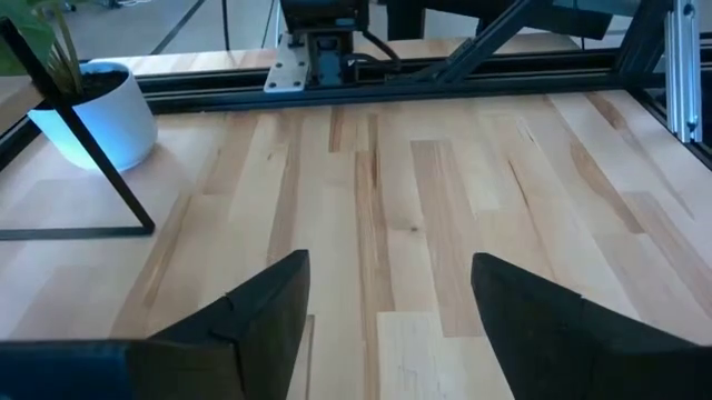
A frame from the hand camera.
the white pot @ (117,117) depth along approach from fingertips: 24.6cm
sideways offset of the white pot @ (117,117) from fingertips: left: 23.9cm
